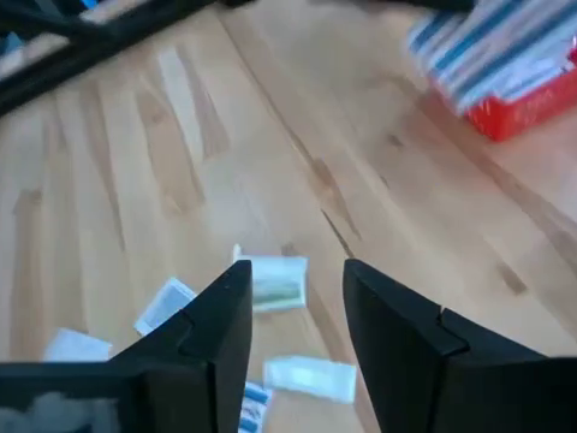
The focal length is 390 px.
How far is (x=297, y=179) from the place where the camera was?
0.34m

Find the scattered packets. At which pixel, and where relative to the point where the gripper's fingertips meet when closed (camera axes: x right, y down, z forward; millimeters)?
(274,285), offset (-16, 34, 188)

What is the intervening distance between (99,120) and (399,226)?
385 millimetres

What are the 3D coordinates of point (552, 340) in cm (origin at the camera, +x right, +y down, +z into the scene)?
(15.3, 7.2, 23.4)

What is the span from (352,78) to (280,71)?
84 mm

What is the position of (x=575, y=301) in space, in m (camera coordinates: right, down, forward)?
(0.171, 0.051, 0.242)

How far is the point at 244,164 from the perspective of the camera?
0.37 meters

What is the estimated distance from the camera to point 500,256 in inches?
10.51

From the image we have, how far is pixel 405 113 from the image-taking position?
1.153ft

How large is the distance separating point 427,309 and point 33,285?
0.39 metres

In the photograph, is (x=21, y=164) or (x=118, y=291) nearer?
(x=118, y=291)

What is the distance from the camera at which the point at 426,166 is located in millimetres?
318

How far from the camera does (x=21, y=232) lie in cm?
40.4

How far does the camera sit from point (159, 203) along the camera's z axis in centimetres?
37.4

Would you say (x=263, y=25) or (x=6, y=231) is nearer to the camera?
(x=6, y=231)

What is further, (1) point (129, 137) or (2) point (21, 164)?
(2) point (21, 164)

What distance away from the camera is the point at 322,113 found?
1.243 ft

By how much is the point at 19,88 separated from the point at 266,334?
522 millimetres
